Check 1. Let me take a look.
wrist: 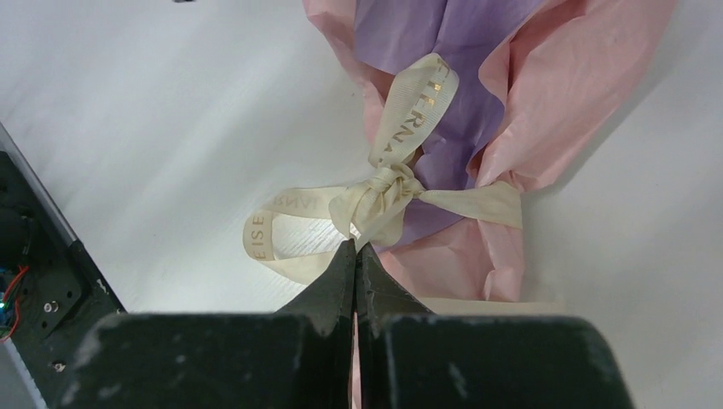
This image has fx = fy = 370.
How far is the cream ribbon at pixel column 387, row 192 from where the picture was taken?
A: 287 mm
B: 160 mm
B
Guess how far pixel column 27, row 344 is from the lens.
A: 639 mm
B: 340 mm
B
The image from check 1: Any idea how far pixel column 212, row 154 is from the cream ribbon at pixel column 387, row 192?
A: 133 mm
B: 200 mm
B
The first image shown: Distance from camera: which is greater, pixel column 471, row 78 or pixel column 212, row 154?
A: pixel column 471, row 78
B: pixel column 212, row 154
B
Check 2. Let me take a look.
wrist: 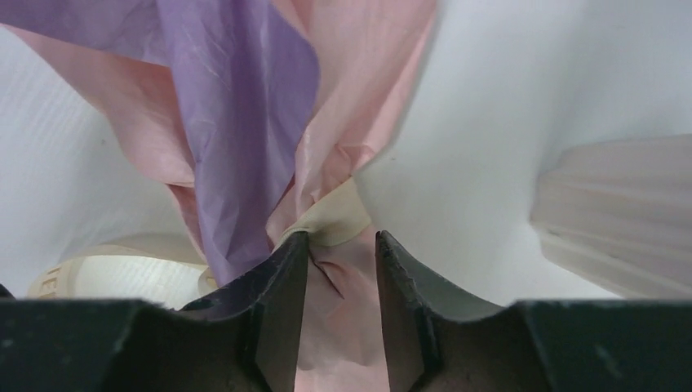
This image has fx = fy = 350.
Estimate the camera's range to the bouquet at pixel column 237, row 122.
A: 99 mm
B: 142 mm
B
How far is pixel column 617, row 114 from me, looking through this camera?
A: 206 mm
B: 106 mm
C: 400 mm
A
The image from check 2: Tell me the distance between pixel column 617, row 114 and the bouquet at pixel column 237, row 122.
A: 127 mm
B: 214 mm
B
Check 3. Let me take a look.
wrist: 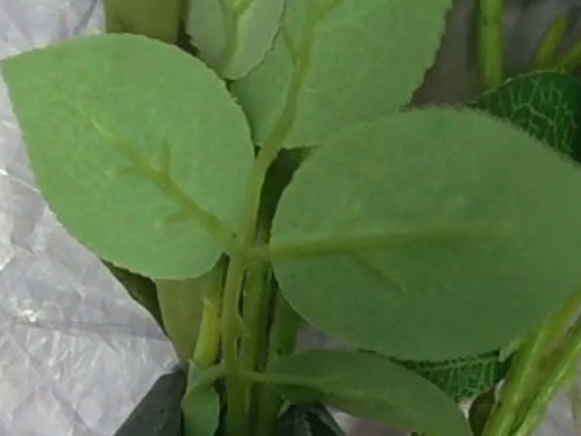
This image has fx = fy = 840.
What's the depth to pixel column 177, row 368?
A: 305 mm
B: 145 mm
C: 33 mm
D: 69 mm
B
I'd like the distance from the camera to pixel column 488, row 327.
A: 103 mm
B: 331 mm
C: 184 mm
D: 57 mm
A
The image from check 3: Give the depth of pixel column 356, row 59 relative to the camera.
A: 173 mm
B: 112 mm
B
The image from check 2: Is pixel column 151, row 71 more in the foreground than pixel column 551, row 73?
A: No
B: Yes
B
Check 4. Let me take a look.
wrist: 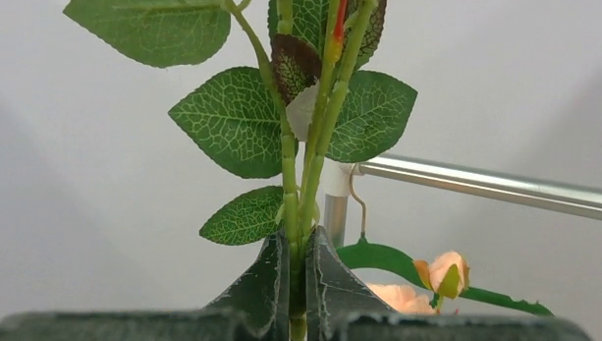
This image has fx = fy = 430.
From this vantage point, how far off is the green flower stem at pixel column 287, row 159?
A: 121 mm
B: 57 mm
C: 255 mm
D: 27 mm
A
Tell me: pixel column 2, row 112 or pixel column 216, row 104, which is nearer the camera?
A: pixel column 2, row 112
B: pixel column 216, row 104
B
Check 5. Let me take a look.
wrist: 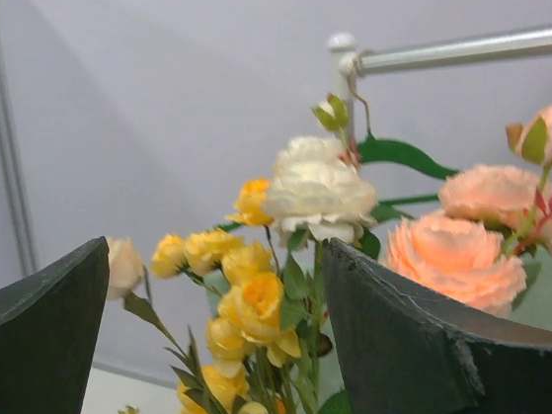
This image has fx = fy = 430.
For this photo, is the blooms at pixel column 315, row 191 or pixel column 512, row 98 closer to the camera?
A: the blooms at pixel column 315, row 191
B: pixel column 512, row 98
A
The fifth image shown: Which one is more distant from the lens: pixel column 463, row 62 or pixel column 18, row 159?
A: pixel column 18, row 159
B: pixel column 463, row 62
A
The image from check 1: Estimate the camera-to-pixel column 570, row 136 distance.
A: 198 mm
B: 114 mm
A
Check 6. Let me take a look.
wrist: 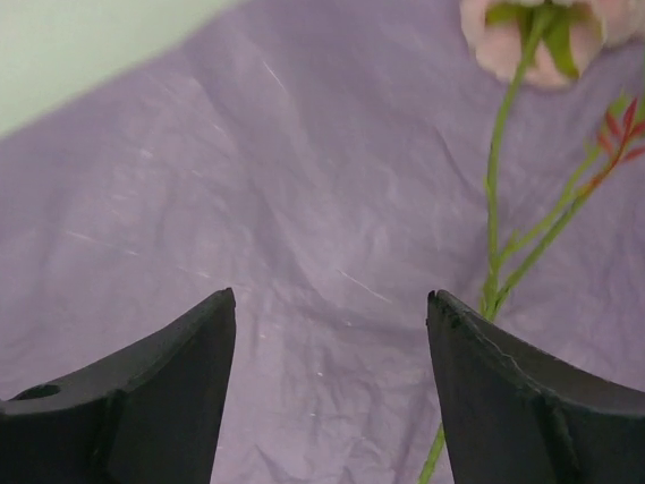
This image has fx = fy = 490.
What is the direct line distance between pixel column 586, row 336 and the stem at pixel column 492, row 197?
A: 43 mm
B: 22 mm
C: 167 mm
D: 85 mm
D
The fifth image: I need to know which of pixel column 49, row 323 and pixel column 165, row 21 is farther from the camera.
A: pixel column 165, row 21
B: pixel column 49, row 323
A
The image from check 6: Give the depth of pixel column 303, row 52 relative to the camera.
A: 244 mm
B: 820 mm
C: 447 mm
A
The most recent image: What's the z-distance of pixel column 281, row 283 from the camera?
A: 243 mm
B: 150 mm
A
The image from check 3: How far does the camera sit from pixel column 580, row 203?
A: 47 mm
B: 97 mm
B
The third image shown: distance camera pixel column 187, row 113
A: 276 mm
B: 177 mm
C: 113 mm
C
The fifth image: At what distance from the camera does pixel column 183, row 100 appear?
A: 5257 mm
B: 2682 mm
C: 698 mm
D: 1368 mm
C
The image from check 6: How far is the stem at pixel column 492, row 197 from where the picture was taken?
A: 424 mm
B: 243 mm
B
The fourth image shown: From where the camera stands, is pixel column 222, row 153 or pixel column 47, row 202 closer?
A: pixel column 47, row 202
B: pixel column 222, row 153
B
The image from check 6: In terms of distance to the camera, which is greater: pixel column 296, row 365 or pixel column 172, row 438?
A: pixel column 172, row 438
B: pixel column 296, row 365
B
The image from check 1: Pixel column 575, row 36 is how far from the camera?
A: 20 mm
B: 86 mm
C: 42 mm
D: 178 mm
D
